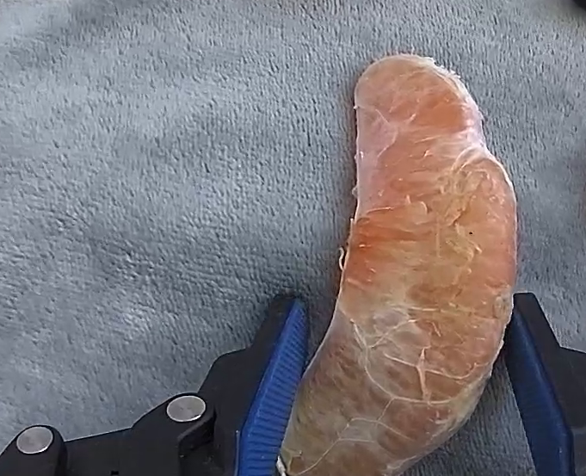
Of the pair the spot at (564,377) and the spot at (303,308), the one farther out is the spot at (303,308).
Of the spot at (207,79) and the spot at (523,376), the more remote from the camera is the spot at (207,79).
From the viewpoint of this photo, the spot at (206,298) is 0.122 m away.
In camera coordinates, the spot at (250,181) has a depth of 0.126 m.
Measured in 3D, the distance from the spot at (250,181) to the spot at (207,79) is 0.029 m.
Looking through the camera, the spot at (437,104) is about 0.117 m away.
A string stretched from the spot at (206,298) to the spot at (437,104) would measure 0.070 m.
